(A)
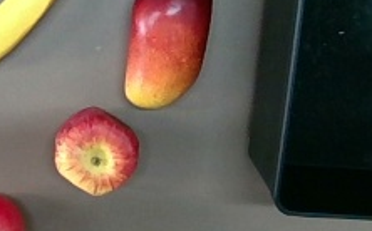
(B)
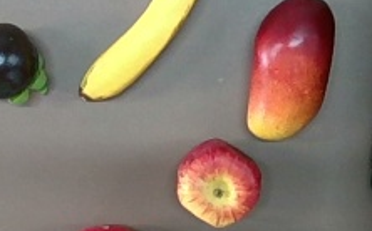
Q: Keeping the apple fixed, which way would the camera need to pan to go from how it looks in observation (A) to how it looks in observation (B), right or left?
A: Left
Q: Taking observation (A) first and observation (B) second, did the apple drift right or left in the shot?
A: Right
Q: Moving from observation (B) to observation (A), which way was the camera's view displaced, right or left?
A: Right
